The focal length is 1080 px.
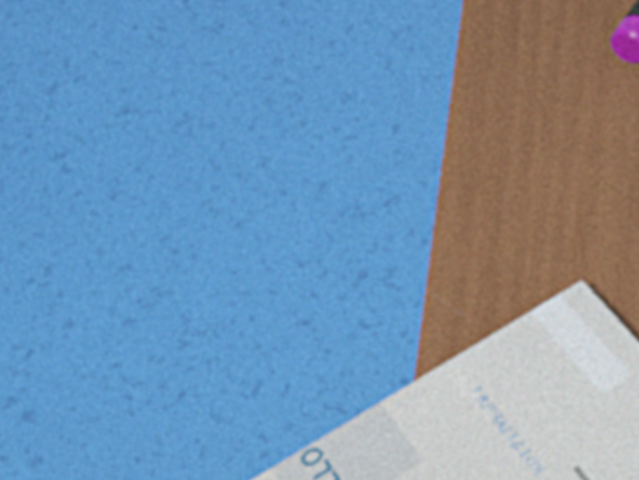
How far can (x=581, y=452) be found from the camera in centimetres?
31.8

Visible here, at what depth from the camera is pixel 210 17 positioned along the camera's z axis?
48.7 cm

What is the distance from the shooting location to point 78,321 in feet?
1.311

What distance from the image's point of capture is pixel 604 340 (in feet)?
1.116

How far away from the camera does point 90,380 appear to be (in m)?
0.383

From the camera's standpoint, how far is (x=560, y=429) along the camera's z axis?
32.4 centimetres

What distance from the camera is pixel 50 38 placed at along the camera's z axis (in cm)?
49.6

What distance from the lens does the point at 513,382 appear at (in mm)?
337

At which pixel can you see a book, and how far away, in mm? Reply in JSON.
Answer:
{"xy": [508, 478], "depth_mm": 317}
